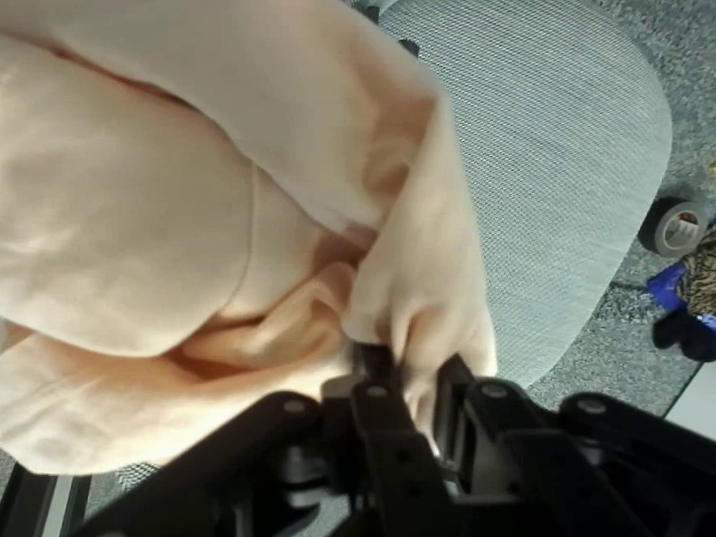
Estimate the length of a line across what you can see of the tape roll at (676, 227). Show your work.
Actual size ≈ 13.6 cm
Opposite edges: (664, 256), (683, 199)
Size in pixels = √((683 - 664)² + (256 - 199)²) = 60 px
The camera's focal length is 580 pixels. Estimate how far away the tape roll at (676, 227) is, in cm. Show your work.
Depth = focal length × actual size / size in pixels = 580 × 13.6 / 60 = 131.5 cm
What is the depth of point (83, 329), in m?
0.162
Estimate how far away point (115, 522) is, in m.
0.088
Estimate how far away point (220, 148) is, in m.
0.163
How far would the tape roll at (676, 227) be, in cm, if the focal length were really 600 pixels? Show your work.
Depth = focal length × actual size / size in pixels = 600 × 13.6 / 60 = 136.0 cm
